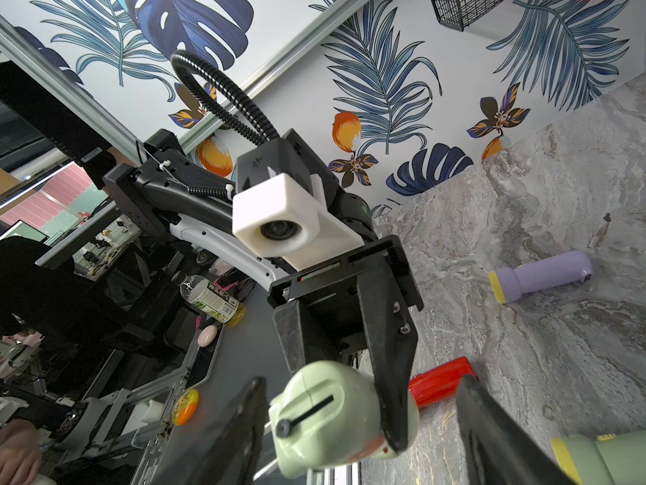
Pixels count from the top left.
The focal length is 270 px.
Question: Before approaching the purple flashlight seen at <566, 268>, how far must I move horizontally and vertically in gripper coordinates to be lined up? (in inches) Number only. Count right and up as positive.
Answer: [+10.5, -4.2]

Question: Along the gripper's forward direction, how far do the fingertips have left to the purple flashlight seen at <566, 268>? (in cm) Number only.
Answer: 24.2

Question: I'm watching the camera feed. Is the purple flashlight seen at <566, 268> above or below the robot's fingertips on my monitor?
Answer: above

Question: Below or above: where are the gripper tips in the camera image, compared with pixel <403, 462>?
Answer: above

